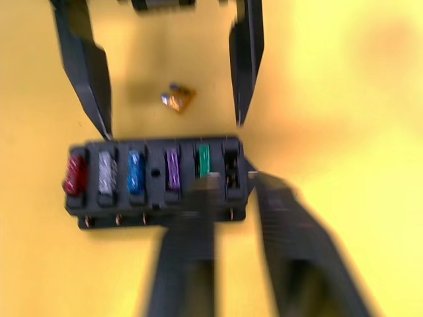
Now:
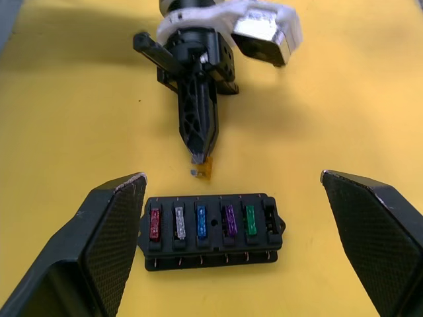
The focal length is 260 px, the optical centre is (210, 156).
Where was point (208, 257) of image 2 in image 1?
[154, 216]
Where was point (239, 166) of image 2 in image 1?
[207, 100]
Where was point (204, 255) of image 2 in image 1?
[148, 213]
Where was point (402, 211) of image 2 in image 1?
on the gripper
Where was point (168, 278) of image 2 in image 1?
[109, 238]
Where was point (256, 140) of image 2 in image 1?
hidden
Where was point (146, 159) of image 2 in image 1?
hidden
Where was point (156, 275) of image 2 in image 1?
[95, 234]
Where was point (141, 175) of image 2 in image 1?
on the gripper
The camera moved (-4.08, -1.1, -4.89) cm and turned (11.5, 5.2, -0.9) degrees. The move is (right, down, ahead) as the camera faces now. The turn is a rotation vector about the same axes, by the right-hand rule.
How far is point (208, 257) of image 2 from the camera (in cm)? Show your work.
Same point in image 1: (154, 216)
Lens distortion: small
Corrected for the turn = (154, 216) rotated by (-11.5, -5.2, 0.9) degrees = (122, 276)
Disparity in x = 122 - 208 = -86 px
Pixels from centre = 122 - 210 = -88 px
Depth = (focal length * move right - pixels from centre * move ahead) / disparity = (260 * (-4.08) - (-88) * (-4.89)) / (-86) = (-1060.8 - 430.32) / (-86) = -1491.12 / (-86) = 17.3 cm
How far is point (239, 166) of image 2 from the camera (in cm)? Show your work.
Same point in image 1: (207, 100)
Lens distortion: small
Corrected for the turn = (207, 100) rotated by (-11.5, -5.2, 0.9) degrees = (184, 153)
Disparity in x = 184 - 239 = -55 px
Pixels from centre = 184 - 210 = -26 px
Depth = (focal length * move right - pixels from centre * move ahead) / disparity = (260 * (-4.08) - (-26) * (-4.89)) / (-55) = (-1060.8 - 127.14) / (-55) = -1187.94 / (-55) = 21.6 cm
